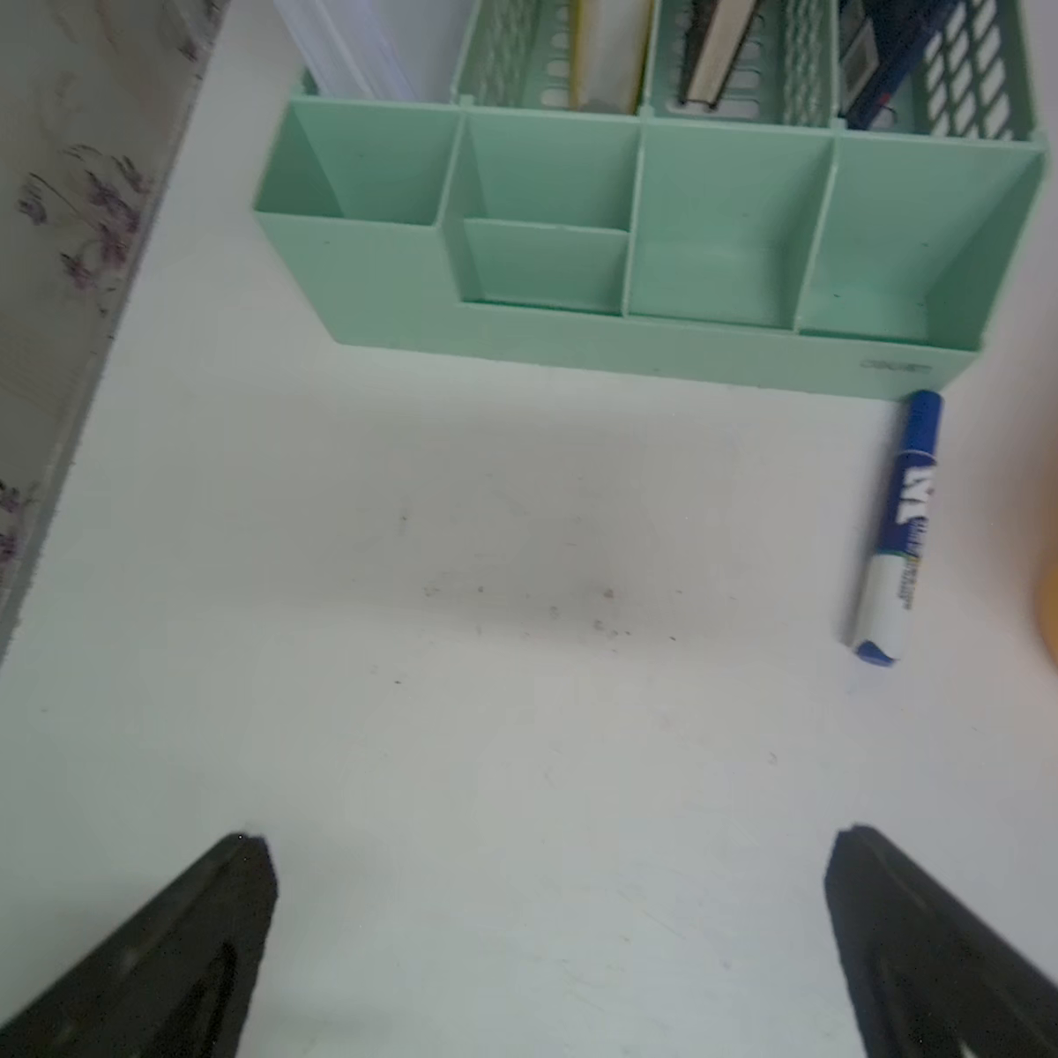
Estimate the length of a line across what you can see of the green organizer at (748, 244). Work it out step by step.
Physical size ≈ 32.0 cm
Edges: (257, 199), (1033, 199)
Size in pixels = 1033 − 257 = 776 px
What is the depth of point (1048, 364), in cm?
29.8
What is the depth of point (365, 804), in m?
0.257
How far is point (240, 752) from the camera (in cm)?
27.0
